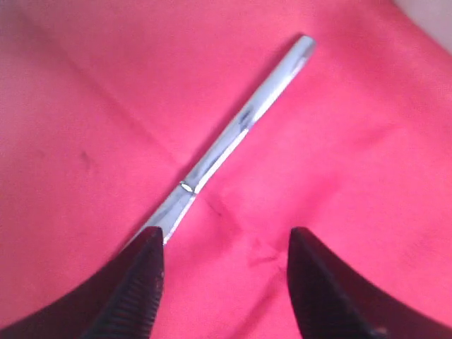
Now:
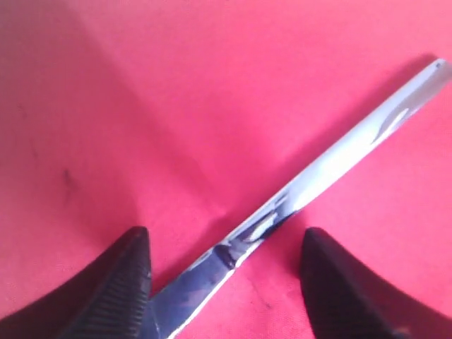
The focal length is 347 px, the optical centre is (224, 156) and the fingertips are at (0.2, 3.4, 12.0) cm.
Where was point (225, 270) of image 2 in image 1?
[190, 196]
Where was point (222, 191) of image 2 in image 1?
[181, 147]
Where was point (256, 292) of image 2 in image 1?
[211, 207]
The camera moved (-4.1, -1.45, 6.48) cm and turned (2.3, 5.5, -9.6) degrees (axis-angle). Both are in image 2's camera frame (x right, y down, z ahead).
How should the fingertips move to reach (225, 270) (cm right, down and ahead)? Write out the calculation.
In image 1: (190, 196)
Lens distortion: small
Corrected for the turn = (190, 196) rotated by (-2.3, -5.5, 9.6) degrees = (148, 202)
Shift in x = 148 - 225 = -77 px
Pixels from centre = 148 - 224 = -76 px
Depth = (focal length * move right - pixels from centre * move ahead) / shift = (347 * (-4.1) - (-76) * 6.48) / (-77) = (-1422.7 - (-492.48)) / (-77) = -930.22 / (-77) = 12.1 cm
Right of the camera = (x - centre x) * depth / focal length = (225 - 224) * 12.1 / 347 = 0.0 cm
Down from the camera = (y - centre y) * depth / focal length = (270 - 156) * 12.1 / 347 = 4.0 cm
Offset = (right, down, depth) - fingertips = (0.0, 4.0, 12.1) - (0.2, 3.4, 12.0) = (-0.2, 0.6, 0.1) cm
Between the fingers? yes
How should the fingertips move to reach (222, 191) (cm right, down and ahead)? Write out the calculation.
In image 1: (181, 147)
Lens distortion: small
Corrected for the turn = (181, 147) rotated by (-2.3, -5.5, 9.6) degrees = (148, 151)
Shift in x = 148 - 222 = -74 px
Pixels from centre = 148 - 224 = -76 px
Depth = (focal length * move right - pixels from centre * move ahead) / shift = (347 * (-4.1) - (-76) * 6.48) / (-74) = (-1422.7 - (-492.48)) / (-74) = -930.22 / (-74) = 12.6 cm
Right of the camera = (x - centre x) * depth / focal length = (222 - 224) * 12.6 / 347 = -0.1 cm
Down from the camera = (y - centre y) * depth / focal length = (191 - 156) * 12.6 / 347 = 1.3 cm
Offset = (right, down, depth) - fingertips = (-0.1, 1.3, 12.6) - (0.2, 3.4, 12.0) = (-0.3, -2.1, 0.6) cm
Between the fingers? no
